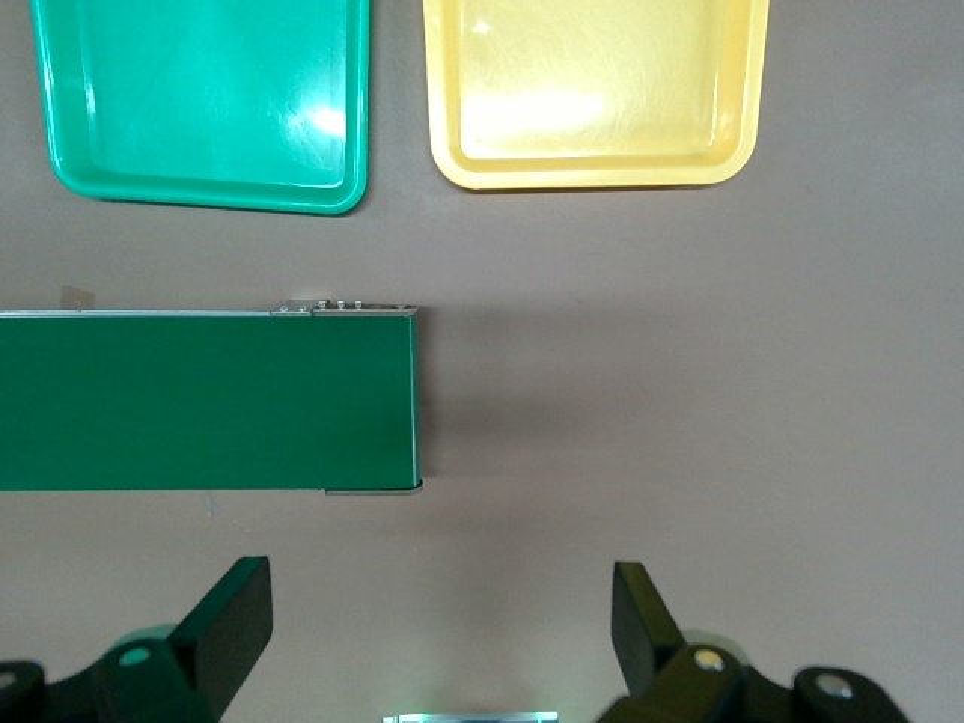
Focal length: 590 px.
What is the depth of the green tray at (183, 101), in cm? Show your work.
Actual span ~ 25.1 cm
Edges: (44, 107), (366, 107)
Span in pixels = 366 - 44 = 322 px
Depth = focal length * actual span / span in pixels = 590 * 25.1 / 322 = 46.0 cm
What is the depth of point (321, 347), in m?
0.47
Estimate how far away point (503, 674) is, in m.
0.64
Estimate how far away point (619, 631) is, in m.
0.14
